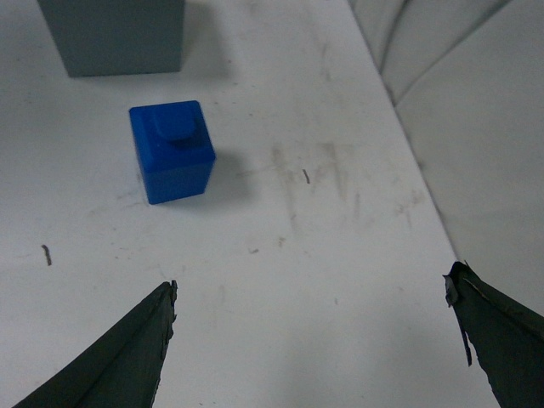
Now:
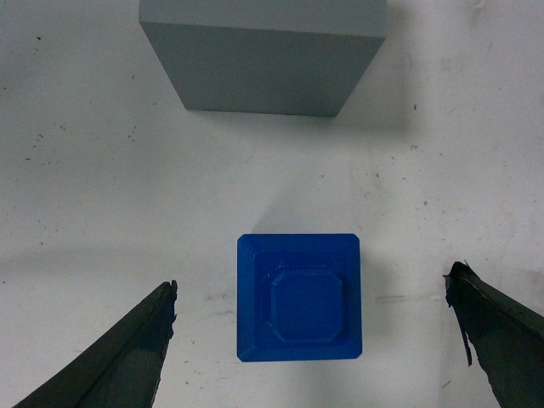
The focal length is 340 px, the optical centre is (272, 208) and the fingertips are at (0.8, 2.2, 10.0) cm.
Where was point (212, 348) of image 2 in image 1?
[131, 229]
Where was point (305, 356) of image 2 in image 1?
[181, 162]
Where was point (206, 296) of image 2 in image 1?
[116, 196]
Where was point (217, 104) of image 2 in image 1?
[94, 70]
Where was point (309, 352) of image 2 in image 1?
[184, 156]
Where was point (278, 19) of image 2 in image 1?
out of view
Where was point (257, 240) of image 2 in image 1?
[140, 109]
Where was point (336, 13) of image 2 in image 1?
out of view
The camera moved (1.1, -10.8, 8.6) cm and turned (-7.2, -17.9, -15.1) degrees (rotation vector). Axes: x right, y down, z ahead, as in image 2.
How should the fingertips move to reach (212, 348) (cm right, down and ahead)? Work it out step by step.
Same point in image 1: (131, 229)
Lens distortion: small
Without the rotation = (131, 229) rotated by (7.2, 17.9, 15.1) degrees = (248, 165)
Parallax in y = 165 - 348 = -183 px
Pixels from centre = 165 - 208 = -43 px
Depth = (focal length * move down - pixels from centre * move ahead) / parallax = (340 * (-10.8) - (-43) * 8.6) / (-183) = (-3672 - (-369.8)) / (-183) = -3302.2 / (-183) = 18.0 cm
Right of the camera = (x - centre x) * depth / focal length = (212 - 272) * 18.0 / 340 = -3.2 cm
Down from the camera = (y - centre y) * depth / focal length = (348 - 208) * 18.0 / 340 = 7.4 cm
From the fingertips = (right, down, depth) - fingertips = (-3.2, 7.4, 18.0) - (0.8, 2.2, 10.0) = (-4.0, 5.2, 8.0) cm
Between the fingers? no
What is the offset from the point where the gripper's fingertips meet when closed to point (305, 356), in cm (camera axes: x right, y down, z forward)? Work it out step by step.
Same point in image 1: (181, 162)
Lens distortion: small
Without the rotation = (181, 162) rotated by (7.2, 17.9, 15.1) degrees = (308, 111)
Parallax in y = 111 - 356 = -245 px
Pixels from centre = 111 - 208 = -97 px
Depth = (focal length * move down - pixels from centre * move ahead) / parallax = (340 * (-10.8) - (-97) * 8.6) / (-245) = (-3672 - (-834.2)) / (-245) = -2837.8 / (-245) = 11.6 cm
Right of the camera = (x - centre x) * depth / focal length = (305 - 272) * 11.6 / 340 = 1.1 cm
Down from the camera = (y - centre y) * depth / focal length = (356 - 208) * 11.6 / 340 = 5.0 cm
From the fingertips = (right, down, depth) - fingertips = (1.1, 5.0, 11.6) - (0.8, 2.2, 10.0) = (0.3, 2.8, 1.6) cm
Between the fingers? no
